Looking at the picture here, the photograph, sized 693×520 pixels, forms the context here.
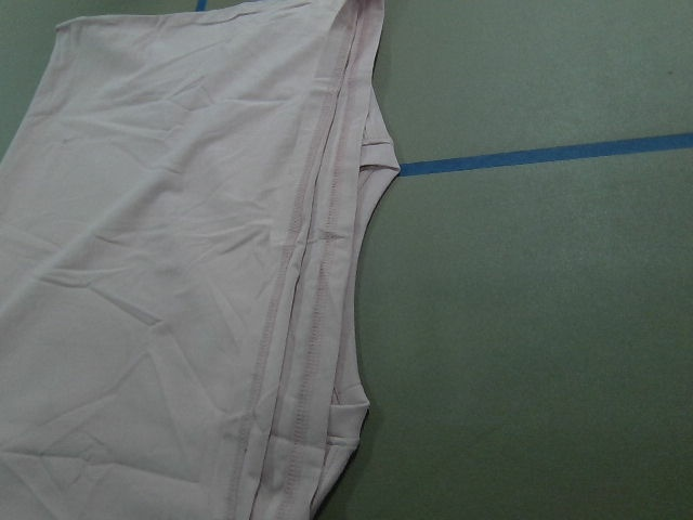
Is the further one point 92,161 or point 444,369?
point 92,161

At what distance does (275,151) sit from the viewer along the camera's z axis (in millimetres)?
369

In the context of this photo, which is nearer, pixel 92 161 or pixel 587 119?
pixel 587 119

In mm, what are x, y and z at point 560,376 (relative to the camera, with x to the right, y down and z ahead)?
(108, 60, 255)

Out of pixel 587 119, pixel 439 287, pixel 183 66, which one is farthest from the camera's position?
pixel 183 66

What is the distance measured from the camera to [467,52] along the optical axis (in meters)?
0.362

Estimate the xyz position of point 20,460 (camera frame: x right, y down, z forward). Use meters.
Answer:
(-0.207, 0.128, 0.315)

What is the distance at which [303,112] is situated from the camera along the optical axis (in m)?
0.377

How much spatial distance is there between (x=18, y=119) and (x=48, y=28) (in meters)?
0.125

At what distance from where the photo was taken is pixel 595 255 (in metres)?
0.276

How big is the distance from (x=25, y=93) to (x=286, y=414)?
1.400 ft

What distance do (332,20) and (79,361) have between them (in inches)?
12.68

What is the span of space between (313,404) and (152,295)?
14.3 centimetres

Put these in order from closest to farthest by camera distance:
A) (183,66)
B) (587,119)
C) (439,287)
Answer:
(439,287) < (587,119) < (183,66)

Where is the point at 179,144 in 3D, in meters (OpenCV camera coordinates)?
(-0.134, -0.090, 0.398)

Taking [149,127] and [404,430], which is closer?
[404,430]

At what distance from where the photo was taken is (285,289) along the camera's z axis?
31.6cm

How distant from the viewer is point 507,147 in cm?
31.9

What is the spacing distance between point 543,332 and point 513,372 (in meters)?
0.027

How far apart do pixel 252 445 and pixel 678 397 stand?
0.218 meters

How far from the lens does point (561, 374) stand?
0.836 feet

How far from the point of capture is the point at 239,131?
387mm

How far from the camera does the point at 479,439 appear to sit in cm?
25.2
